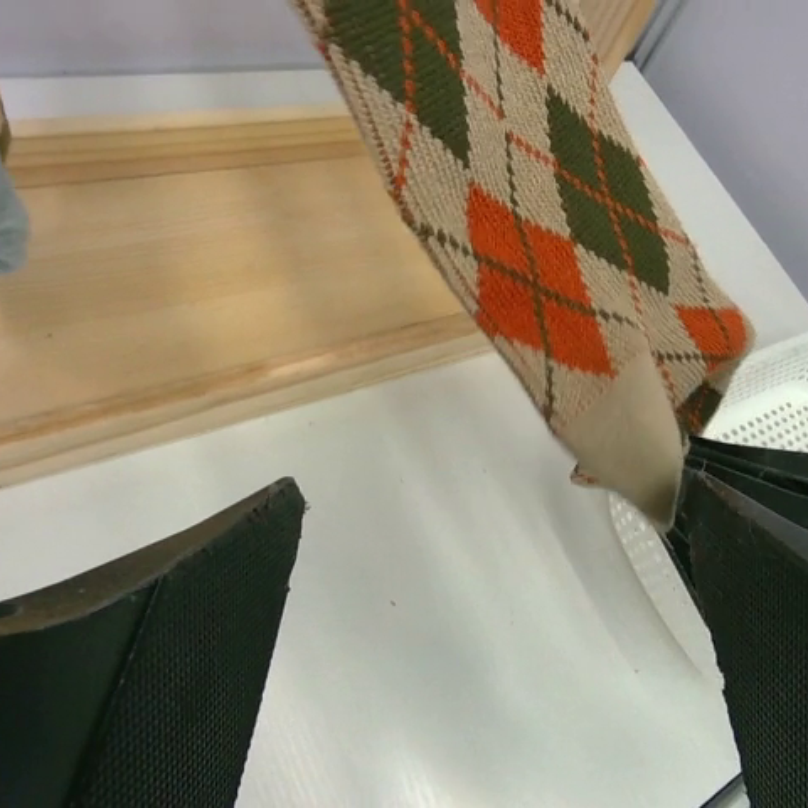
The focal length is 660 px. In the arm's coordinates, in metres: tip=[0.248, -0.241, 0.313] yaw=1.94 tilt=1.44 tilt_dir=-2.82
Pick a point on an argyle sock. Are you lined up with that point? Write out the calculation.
Argyle sock: pixel (483, 110)
Where the gripper would land, going straight down: (321, 686)
Gap right in the picture ≈ -0.018 m (measured parallel to the ground, though from here the point appears right of the landing spot)
Gap up in the picture ≈ 0.064 m
Picture right, in the arm's axes = (cos(yaw), sin(yaw)) = (cos(1.94), sin(1.94)) = (-0.361, 0.933)
Picture up, in the arm's axes = (-sin(yaw), cos(yaw)) = (-0.933, -0.361)
Move = gap right × picture right + gap up × picture up = -0.018 × (-0.361, 0.933) + 0.064 × (-0.933, -0.361) = (-0.053, -0.040) m
Target = tip + move = (0.248, -0.241) + (-0.053, -0.040) = (0.195, -0.281) m
Length of the move = √((-0.053)² + (-0.040)²) = 0.066 m
Lined up (within 0.02 m)? 0.066 ≥ 0.02, so no
